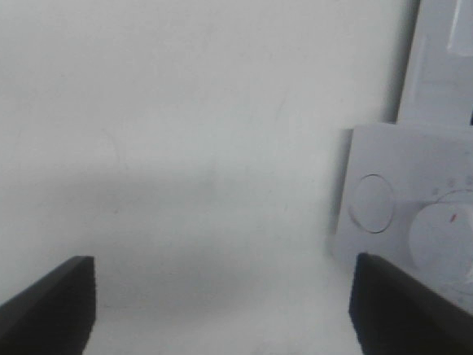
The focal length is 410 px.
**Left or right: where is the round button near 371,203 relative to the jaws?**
right

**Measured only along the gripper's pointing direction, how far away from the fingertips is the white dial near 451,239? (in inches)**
2.3 inches

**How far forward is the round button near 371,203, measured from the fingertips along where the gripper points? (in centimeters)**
12.9 centimeters

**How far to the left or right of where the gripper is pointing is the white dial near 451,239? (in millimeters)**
103 millimeters right

